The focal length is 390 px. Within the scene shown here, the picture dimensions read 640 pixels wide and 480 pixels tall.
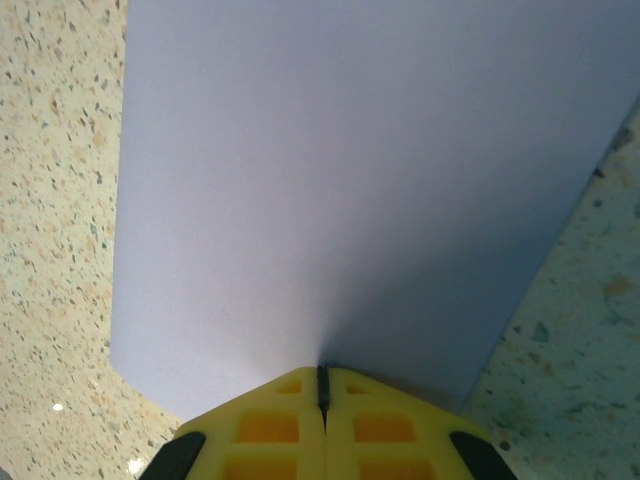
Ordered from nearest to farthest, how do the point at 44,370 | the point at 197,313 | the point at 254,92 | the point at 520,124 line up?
the point at 520,124 → the point at 254,92 → the point at 197,313 → the point at 44,370

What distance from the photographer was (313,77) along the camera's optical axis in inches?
2.92

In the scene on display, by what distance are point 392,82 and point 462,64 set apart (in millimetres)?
12

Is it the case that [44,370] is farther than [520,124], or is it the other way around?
[44,370]

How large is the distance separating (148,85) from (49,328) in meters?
0.11

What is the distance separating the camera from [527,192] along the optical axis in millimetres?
63

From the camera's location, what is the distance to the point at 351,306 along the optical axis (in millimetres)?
84

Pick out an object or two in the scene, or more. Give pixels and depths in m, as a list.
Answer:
- speckled table (51, 200): 0.129 m

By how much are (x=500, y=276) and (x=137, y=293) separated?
0.10 m

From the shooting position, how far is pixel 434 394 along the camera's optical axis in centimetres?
8.0

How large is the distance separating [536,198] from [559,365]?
0.03 metres

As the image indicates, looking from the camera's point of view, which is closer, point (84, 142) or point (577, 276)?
point (577, 276)

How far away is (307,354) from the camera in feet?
0.30

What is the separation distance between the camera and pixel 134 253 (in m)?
0.11

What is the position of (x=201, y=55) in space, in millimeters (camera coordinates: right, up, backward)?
(-26, 41, -85)

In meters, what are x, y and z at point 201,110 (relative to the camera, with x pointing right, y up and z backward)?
(-0.027, 0.030, -0.088)

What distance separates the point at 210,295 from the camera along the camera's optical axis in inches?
4.05

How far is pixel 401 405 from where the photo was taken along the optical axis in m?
0.07
